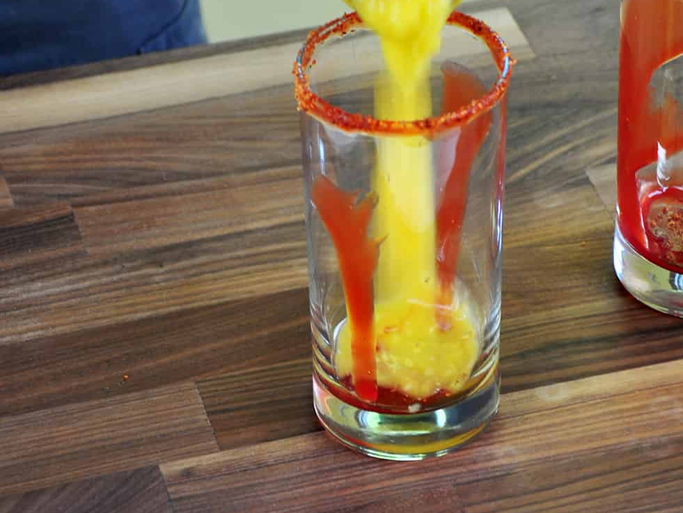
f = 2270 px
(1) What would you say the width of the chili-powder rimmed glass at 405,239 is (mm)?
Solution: 62 millimeters
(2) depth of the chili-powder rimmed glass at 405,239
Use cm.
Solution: 73.2 centimeters
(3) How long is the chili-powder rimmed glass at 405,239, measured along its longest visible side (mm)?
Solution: 145 millimeters
